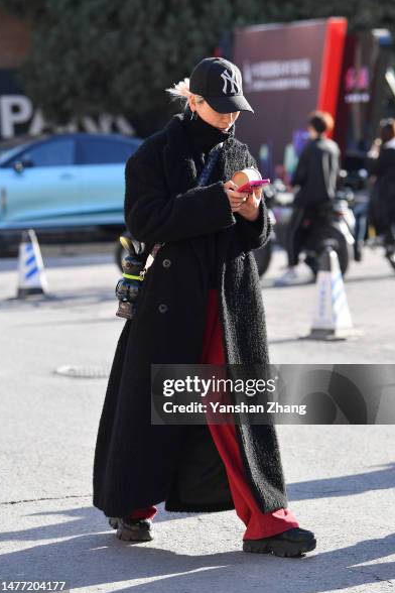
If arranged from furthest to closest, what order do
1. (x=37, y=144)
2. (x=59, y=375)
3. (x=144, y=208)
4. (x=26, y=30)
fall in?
(x=26, y=30)
(x=37, y=144)
(x=59, y=375)
(x=144, y=208)

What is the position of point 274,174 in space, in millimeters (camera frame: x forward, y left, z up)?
(21008, -1163, 1832)

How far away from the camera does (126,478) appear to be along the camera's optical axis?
514 centimetres

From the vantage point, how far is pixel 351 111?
65.8 ft

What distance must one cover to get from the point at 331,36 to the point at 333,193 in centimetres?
597

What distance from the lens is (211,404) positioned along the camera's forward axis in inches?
203

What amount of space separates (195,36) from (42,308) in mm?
11292

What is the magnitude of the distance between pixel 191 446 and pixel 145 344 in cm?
43

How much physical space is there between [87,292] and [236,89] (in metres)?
9.72

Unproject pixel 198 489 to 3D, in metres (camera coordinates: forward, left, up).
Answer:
(5.23, 0.00, -0.72)

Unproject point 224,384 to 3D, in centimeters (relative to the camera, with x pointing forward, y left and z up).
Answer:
(511, -10, -32)

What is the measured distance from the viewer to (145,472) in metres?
5.13

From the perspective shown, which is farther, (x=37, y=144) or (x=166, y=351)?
(x=37, y=144)

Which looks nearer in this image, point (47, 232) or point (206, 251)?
point (206, 251)

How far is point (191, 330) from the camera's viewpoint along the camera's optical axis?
202 inches

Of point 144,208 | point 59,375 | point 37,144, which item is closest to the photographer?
point 144,208

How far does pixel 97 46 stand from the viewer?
24.2m

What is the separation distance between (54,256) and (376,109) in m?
5.00

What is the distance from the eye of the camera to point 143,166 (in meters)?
5.11

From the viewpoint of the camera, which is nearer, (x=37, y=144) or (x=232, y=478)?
(x=232, y=478)

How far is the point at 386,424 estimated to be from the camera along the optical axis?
796 centimetres

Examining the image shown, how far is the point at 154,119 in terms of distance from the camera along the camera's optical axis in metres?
26.7

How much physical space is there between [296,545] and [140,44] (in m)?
19.9
